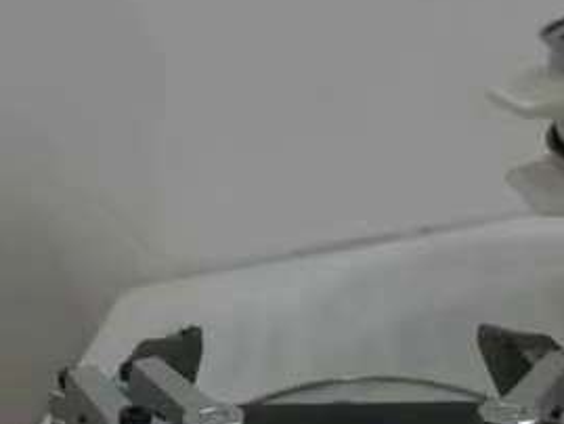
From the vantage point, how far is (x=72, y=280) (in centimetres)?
78.7

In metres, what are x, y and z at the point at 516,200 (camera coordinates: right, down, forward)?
(0.254, -0.013, 0.737)

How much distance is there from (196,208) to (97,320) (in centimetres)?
17.9

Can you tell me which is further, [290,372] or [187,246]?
[187,246]

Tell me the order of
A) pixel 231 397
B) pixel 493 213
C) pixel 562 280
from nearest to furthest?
pixel 231 397 → pixel 562 280 → pixel 493 213

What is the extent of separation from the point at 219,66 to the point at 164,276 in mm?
243

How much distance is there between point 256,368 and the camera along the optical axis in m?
0.54

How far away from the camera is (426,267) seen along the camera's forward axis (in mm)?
652

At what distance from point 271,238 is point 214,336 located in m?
0.18

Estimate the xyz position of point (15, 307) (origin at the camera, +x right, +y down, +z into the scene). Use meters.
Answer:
(-0.303, 0.108, 0.801)

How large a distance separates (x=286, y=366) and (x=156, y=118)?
0.32 meters

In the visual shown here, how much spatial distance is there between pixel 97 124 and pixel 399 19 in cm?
33.2

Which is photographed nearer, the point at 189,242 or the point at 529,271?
the point at 529,271

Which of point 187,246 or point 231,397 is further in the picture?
point 187,246

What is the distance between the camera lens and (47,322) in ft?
2.64

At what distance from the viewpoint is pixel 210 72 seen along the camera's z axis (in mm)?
708

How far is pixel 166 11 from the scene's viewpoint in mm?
691

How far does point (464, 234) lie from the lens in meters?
0.71

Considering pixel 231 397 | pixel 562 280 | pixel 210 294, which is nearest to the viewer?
pixel 231 397

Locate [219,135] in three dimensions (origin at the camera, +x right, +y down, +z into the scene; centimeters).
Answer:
(-6.6, -8.1, 72.8)

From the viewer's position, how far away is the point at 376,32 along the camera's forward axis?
27.06 inches

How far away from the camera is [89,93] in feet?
2.37

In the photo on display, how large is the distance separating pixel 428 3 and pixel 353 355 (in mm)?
362
